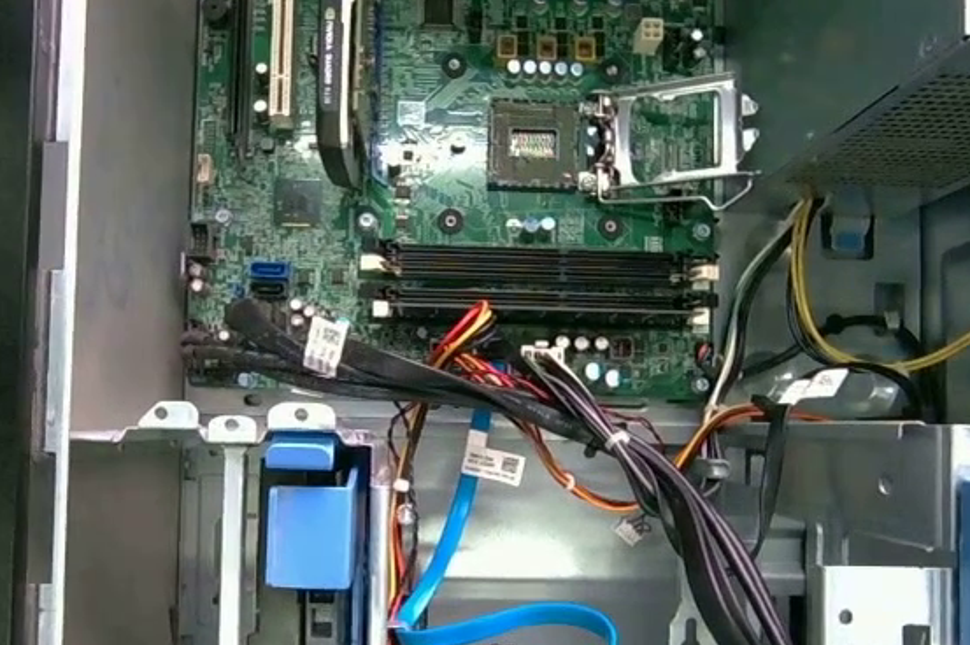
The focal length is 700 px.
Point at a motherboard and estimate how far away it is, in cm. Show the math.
Pixel: (407, 137)
Opposite edges: (194, 188), (696, 192)
Size in pixels = √((696 − 194)² + (192 − 188)²) = 502 px
Actual size ≈ 23.1 cm
Depth = focal length × actual size ÷ size in pixels = 700 × 23.1 ÷ 502 = 32.2 cm
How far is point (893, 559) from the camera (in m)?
0.20
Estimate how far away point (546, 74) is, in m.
0.32
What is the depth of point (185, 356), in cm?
28.7
